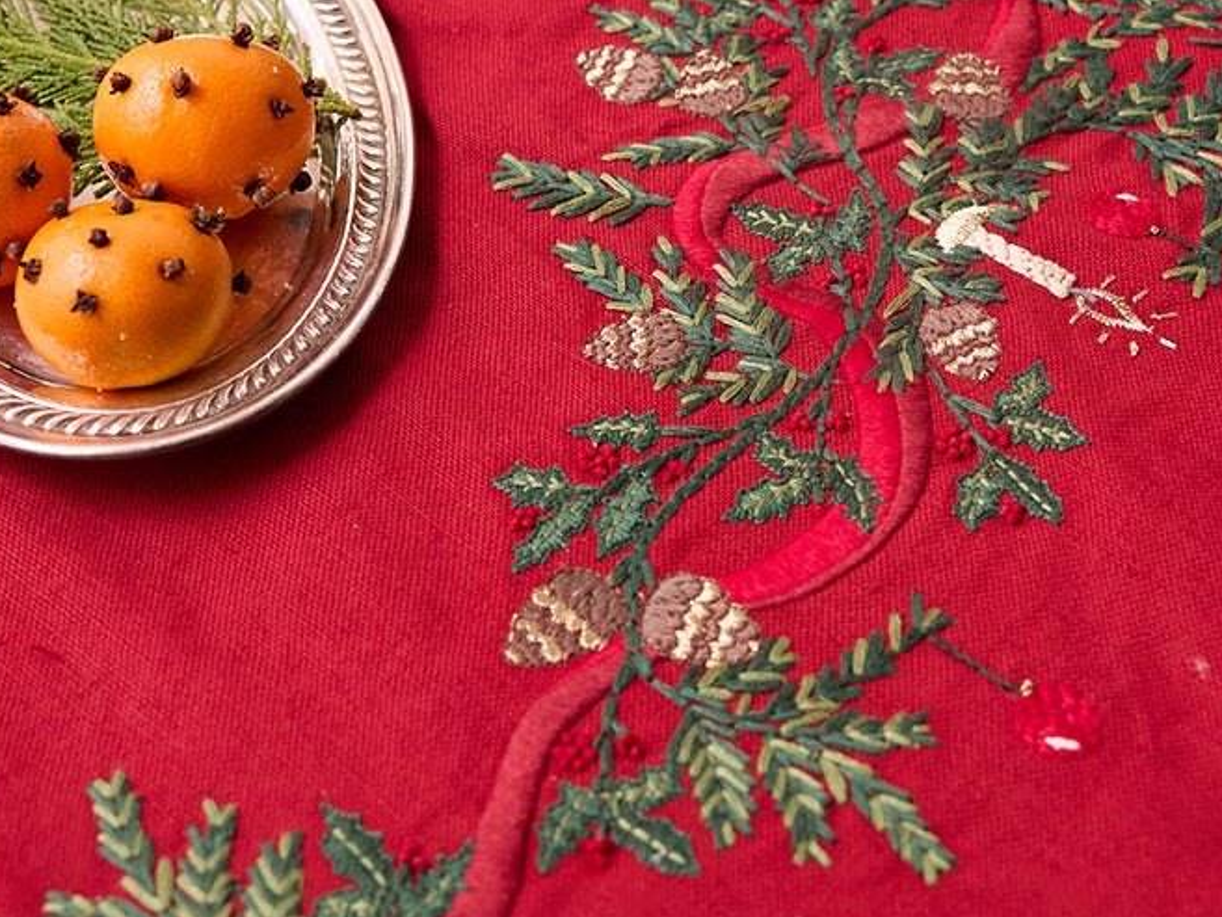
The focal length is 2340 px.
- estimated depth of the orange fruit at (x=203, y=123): 69 centimetres
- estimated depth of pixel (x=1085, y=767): 67 centimetres
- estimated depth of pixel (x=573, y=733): 67 centimetres
